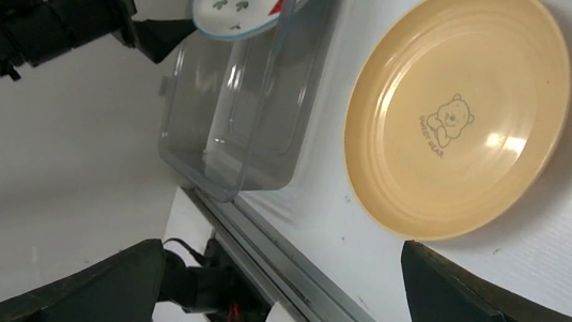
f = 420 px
To end up at the strawberry plate at [238, 0], does the orange-yellow plate at [460, 102] have to move farther from the camera or closer to it?

farther

Compared with the orange-yellow plate at [460, 102], is the strawberry plate at [238, 0] on the right or the left in the picture?

left

Is the orange-yellow plate at [460, 102] small enough across to fit between gripper fingers set to 0.096 meters?

no

For the orange-yellow plate at [460, 102] to reach the strawberry plate at [238, 0], which vertical direction in the image does it need to move?

up

